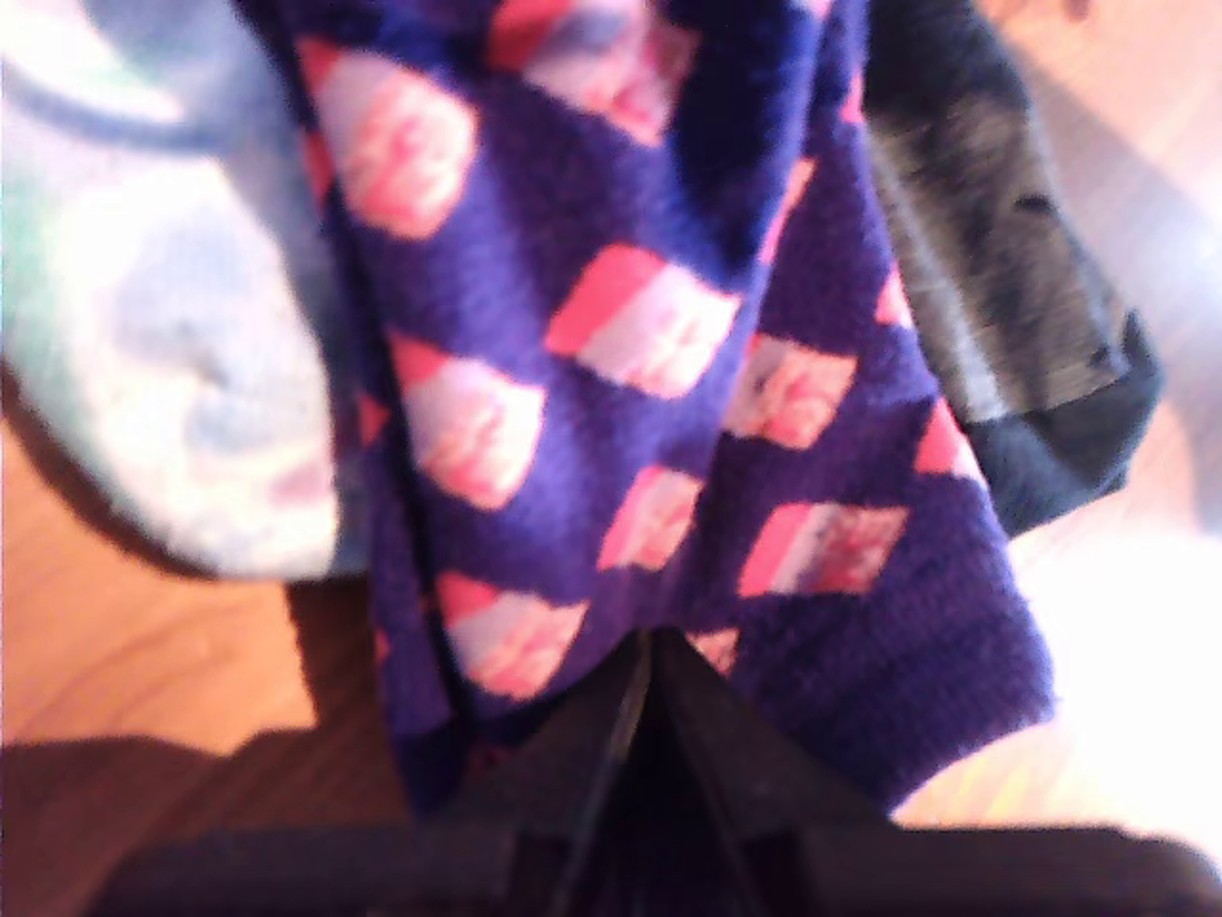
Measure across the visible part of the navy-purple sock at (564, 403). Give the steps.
Actual size ≈ 7.6 cm
Endpoints: (366, 443), (912, 333)
Size in pixels = √((912 - 366)² + (443 - 333)²) = 557 px
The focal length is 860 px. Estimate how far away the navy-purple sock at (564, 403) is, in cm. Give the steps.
Depth = focal length · actual size / size in pixels = 860 · 7.6 / 557 = 11.7 cm
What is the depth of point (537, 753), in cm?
9.3
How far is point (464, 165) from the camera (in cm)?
10.6
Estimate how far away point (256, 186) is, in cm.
10.5
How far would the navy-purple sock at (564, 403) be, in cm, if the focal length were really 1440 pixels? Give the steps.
Depth = focal length · actual size / size in pixels = 1440 · 7.6 / 557 = 19.6 cm
